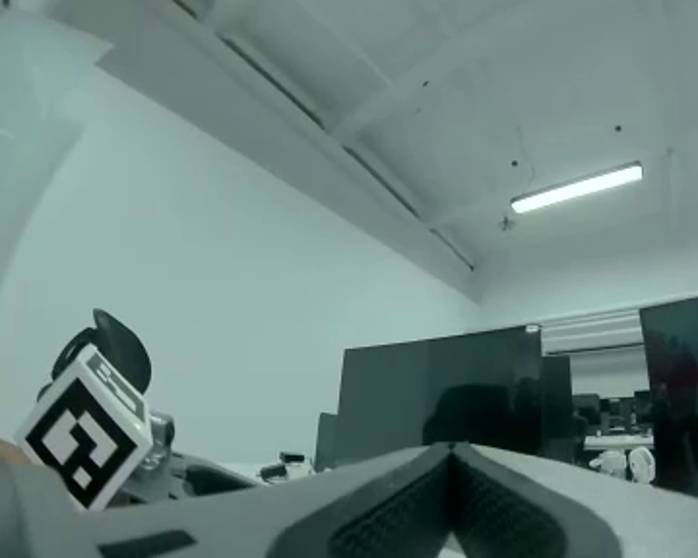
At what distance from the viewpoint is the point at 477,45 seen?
1676mm

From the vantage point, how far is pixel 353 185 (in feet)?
10.192

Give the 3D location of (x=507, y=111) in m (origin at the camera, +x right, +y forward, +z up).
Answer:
(1.281, 2.154, 1.537)

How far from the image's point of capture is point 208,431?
1.736 meters

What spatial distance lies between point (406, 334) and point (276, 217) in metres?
1.630

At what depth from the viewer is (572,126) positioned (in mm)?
1973

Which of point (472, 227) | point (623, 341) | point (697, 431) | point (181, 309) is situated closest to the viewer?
point (697, 431)

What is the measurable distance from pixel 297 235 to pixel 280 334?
0.819 m

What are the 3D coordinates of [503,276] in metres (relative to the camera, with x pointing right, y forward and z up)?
(2.145, 3.736, 0.069)

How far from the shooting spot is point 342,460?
0.741 metres

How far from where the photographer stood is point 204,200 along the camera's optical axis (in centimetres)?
213.6

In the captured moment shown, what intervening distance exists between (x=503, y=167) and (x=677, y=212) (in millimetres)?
2107

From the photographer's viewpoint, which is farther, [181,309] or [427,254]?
[427,254]

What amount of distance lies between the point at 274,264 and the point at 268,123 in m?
1.352

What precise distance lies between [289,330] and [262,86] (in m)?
2.132

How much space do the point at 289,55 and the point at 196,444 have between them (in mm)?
3046

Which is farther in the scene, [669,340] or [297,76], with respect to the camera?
[297,76]

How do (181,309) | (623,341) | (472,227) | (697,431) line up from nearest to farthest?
(697,431) < (181,309) < (623,341) < (472,227)

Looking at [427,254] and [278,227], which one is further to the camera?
[427,254]

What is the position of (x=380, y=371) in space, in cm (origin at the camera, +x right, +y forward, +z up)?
(7.4, 72.6, -23.3)

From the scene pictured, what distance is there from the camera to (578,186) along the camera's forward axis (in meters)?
1.874

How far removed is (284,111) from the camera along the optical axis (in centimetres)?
270.0

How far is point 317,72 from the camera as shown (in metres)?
2.506
